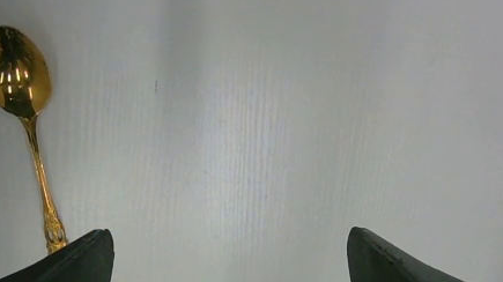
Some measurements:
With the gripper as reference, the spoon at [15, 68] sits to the left.
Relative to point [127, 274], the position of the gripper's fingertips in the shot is higher.
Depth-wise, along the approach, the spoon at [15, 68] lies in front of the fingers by 119 millimeters.
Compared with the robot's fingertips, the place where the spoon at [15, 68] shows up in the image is higher.
